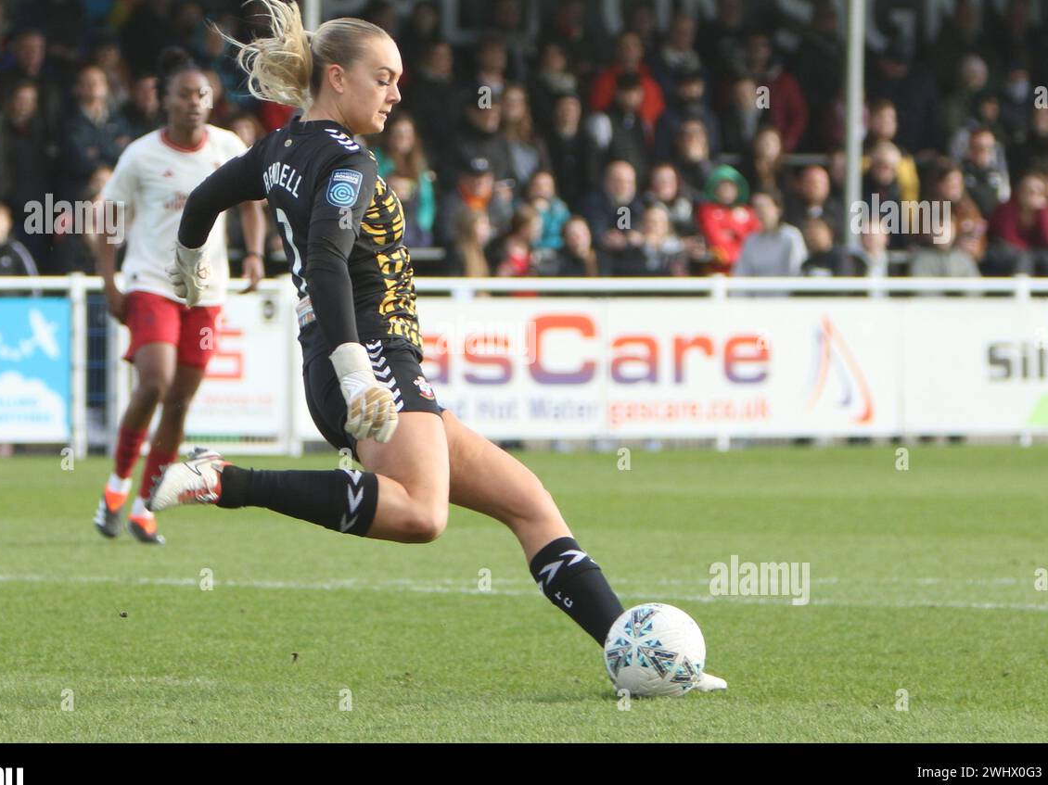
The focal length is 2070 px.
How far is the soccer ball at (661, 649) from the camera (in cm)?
585.5
